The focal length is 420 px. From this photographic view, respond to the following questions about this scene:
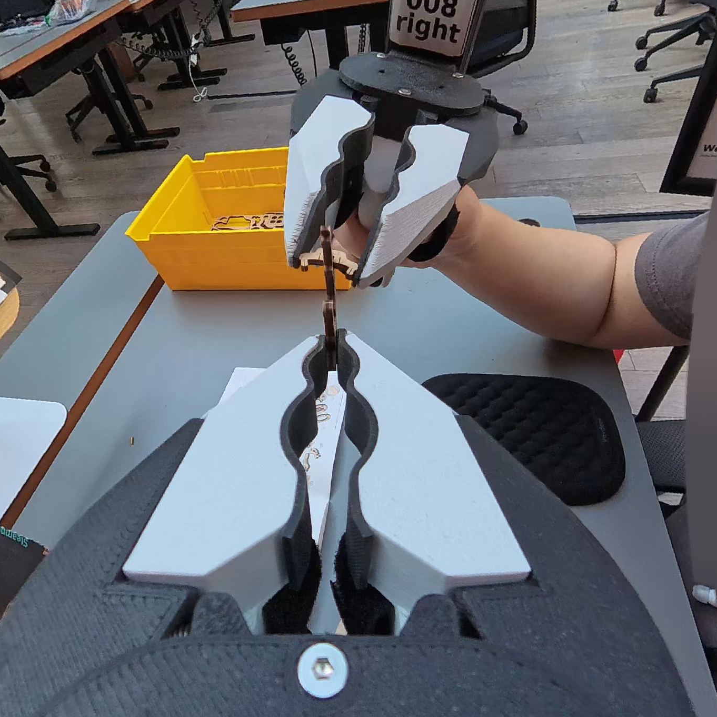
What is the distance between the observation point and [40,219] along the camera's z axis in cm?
219.3

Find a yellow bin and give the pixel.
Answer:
(224, 220)

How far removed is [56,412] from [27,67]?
7.070ft

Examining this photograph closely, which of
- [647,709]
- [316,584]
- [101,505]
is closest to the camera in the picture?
[647,709]

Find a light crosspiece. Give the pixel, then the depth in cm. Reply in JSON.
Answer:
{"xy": [322, 259], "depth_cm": 14.5}

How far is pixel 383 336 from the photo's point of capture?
20.02 inches

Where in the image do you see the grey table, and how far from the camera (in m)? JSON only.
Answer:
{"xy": [213, 351], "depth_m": 0.520}

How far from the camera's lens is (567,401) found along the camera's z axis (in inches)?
16.01

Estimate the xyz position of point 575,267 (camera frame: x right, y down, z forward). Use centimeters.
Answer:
(18.8, -7.8, 38.5)

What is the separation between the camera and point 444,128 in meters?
0.194

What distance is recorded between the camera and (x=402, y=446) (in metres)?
0.087

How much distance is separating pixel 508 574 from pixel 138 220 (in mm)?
608

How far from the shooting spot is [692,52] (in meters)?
2.801

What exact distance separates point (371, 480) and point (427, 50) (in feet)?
0.777

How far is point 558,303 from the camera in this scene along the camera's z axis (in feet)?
1.296

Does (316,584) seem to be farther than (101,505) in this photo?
Yes

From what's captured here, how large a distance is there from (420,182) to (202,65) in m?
5.014

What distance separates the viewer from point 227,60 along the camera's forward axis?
4118mm

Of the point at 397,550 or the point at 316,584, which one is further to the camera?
the point at 316,584

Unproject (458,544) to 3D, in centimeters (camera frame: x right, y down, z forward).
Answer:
(1.6, 3.0, 6.8)
